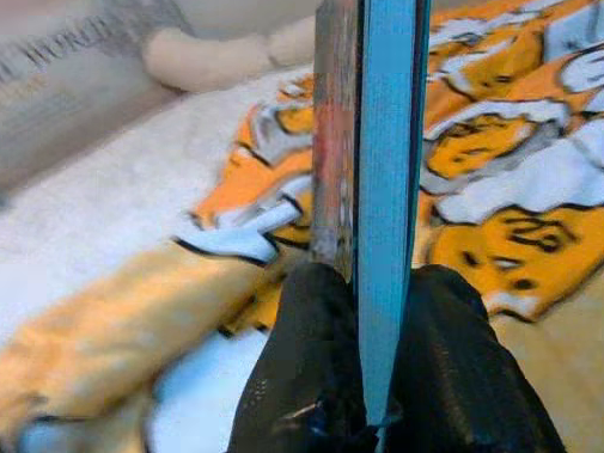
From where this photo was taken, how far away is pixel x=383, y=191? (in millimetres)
The distance from the camera to pixel x=383, y=191 is 67 mm.
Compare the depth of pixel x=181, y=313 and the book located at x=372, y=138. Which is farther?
Of the pair pixel x=181, y=313 and the book located at x=372, y=138, the one farther out is pixel x=181, y=313.
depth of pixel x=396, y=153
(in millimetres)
Pixel x=396, y=153 has a depth from the camera of 67 mm.
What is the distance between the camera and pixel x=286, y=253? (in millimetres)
The estimated depth of pixel x=286, y=253 from the camera is 383 mm.
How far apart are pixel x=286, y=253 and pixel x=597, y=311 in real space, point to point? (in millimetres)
The straight-line distance between pixel x=286, y=253 and pixel x=597, y=311 is 219 mm.
